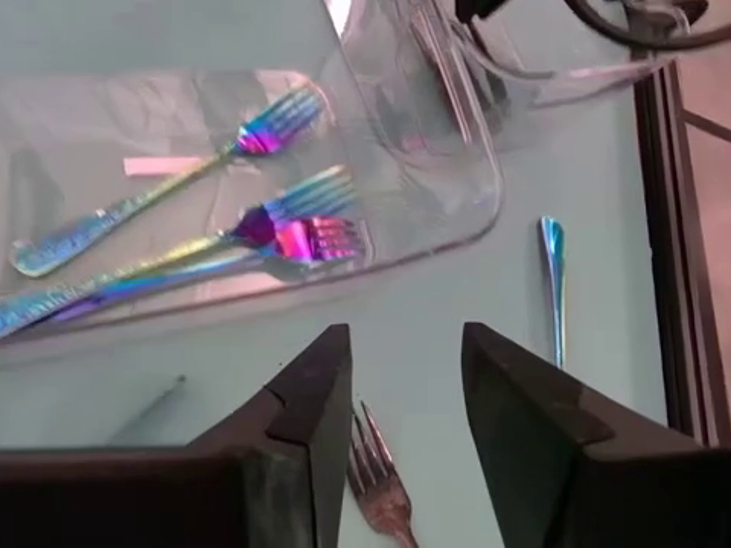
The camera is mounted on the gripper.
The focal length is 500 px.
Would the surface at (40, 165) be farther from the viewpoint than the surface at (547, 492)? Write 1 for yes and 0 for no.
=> 1
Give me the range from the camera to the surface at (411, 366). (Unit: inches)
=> about 11.3 inches
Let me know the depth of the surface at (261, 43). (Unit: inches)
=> about 12.5 inches
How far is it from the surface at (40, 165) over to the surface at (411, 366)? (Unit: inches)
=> about 8.9 inches
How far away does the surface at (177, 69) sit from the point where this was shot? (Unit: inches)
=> about 11.5 inches
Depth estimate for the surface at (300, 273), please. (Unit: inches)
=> about 11.0 inches
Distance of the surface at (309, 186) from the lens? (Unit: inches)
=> about 11.7 inches
